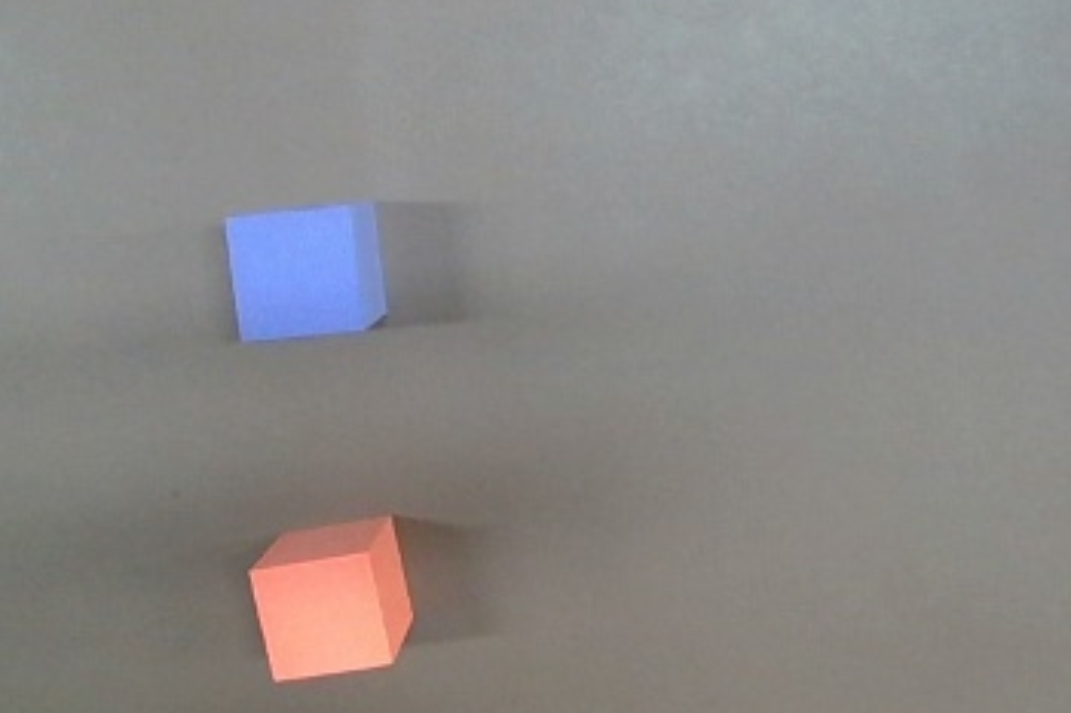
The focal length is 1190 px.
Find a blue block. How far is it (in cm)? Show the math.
Pixel: (301, 264)
Endpoints: (300, 208), (313, 336)
Size in the image = sqrt((313 - 300)^2 + (336 - 208)^2) = 129 px
Actual size ≈ 6.1 cm
Distance from the camera = focal length * actual size / size in the image = 1190 * 6.1 / 129 = 56.3 cm
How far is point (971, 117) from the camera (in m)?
0.598
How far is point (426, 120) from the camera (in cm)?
60.7
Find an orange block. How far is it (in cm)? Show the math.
Pixel: (328, 586)
Endpoints: (319, 527), (343, 672)
Size in the image = sqrt((343 - 319)^2 + (672 - 527)^2) = 147 px
Actual size ≈ 7.7 cm
Distance from the camera = focal length * actual size / size in the image = 1190 * 7.7 / 147 = 62.3 cm
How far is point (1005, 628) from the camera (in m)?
0.647
